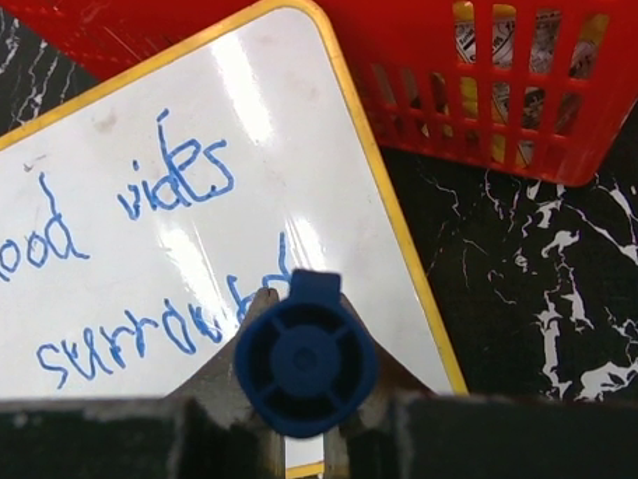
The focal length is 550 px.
Note to self: check how much farther pixel <567, 275> is from the camera than pixel <251, 60>. Reply in plain English.

by 2.7 inches

Note to self: check how much farther pixel <502, 207> is from the camera than pixel <579, 98>. Reply in plain English.

by 4.0 inches

What depth does the camera see pixel <209, 116> at? Reply in plain English.

Roughly 9.6 inches from the viewpoint.

